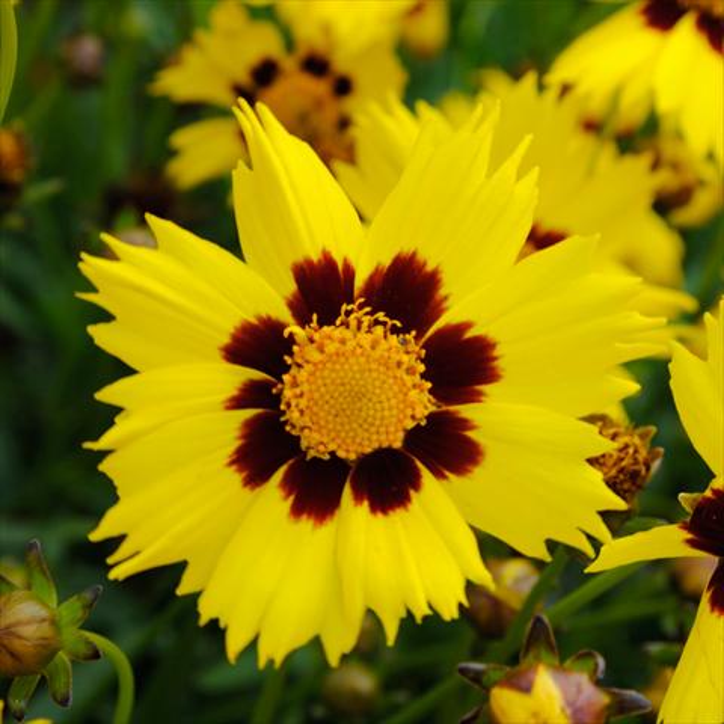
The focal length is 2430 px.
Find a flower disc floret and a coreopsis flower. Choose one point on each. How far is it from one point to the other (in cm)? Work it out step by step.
Flower disc floret: at (353, 385), depth ≈ 20.5 cm
Coreopsis flower: at (353, 391), depth ≈ 20.5 cm
Gap in the image plane ≈ 0.1 cm
Depth gap = 20.5 - 20.5 = 0.0 cm
Straight-line distance = √(gap in the image plane² + depth gap²) = √(0.1² + 0.0²) = 0.1 cm
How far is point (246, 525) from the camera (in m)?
0.20
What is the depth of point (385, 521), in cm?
20.3
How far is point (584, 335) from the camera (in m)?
0.20
